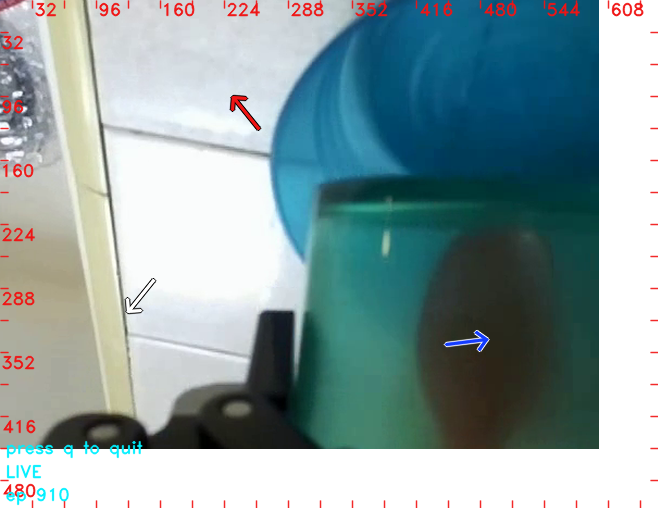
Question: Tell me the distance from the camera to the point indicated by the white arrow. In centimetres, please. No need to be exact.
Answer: 32 cm.

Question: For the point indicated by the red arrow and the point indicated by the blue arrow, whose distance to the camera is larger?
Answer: The point indicated by the red arrow.

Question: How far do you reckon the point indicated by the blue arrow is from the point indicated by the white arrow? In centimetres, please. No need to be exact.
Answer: 21 cm.

